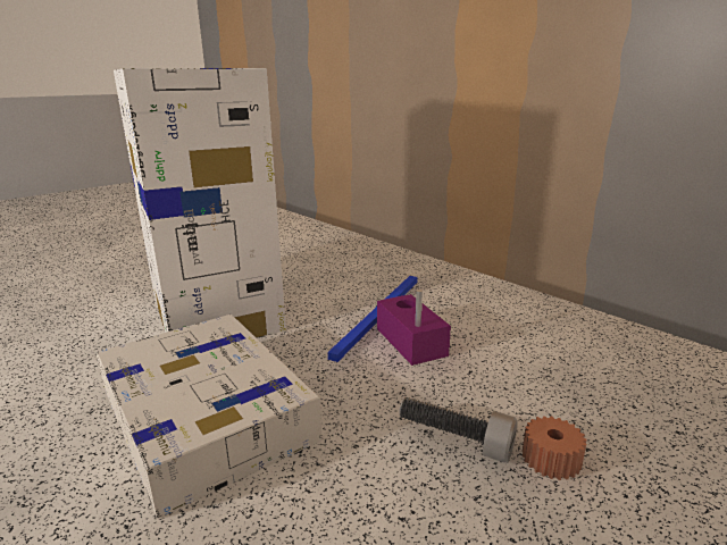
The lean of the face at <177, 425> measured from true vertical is 90°.
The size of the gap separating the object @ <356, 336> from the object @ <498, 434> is 9.6 centimetres.
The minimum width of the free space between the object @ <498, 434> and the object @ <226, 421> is 5.6 centimetres.
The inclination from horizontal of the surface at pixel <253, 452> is 90°.
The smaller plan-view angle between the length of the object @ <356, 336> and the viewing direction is 26°.
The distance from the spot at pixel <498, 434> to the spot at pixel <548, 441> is 3.3 centimetres.
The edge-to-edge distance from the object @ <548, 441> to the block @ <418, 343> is 12.0 centimetres.
